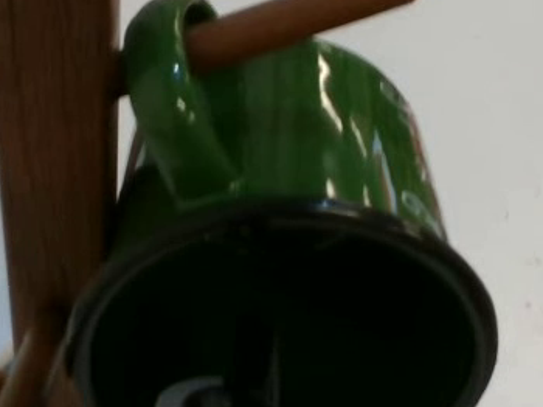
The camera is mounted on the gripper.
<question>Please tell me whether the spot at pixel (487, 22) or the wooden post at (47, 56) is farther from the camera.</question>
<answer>the spot at pixel (487, 22)</answer>
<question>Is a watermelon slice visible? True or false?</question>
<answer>false</answer>
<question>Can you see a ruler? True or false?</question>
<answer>false</answer>
